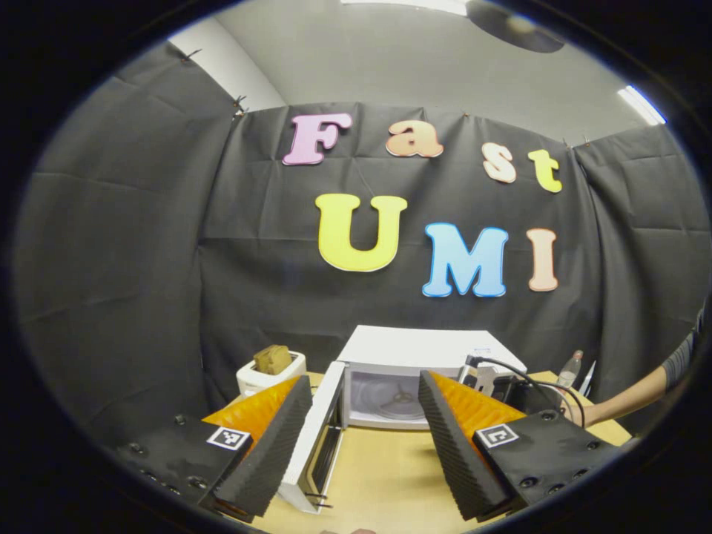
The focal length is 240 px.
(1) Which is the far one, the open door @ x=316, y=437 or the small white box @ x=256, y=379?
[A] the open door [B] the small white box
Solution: B
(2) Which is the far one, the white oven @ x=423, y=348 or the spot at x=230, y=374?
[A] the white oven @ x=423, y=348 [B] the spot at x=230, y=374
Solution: B
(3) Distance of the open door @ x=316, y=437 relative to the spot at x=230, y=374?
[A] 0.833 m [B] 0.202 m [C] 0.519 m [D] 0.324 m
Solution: A
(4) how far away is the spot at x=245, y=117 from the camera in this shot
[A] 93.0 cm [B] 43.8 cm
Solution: A
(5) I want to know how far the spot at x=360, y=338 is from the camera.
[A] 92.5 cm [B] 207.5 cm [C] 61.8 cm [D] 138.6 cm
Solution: C
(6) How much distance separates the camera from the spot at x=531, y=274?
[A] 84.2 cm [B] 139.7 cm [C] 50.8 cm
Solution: A
